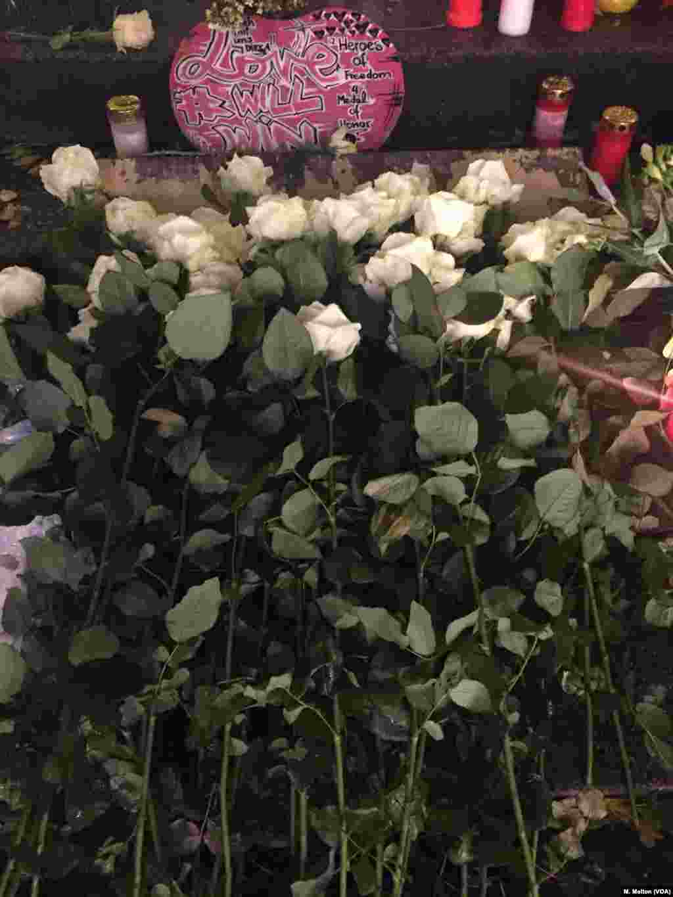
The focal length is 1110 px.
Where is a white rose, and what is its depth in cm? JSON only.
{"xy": [493, 324], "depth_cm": 109.8}
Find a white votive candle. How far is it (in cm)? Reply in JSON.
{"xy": [127, 125], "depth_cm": 166.4}
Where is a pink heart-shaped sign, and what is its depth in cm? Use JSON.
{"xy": [287, 83], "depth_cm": 185.4}
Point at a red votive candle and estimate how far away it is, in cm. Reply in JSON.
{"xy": [613, 140], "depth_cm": 182.6}
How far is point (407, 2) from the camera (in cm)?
226.0
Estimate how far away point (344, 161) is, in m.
1.399
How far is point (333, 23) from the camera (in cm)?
188.1
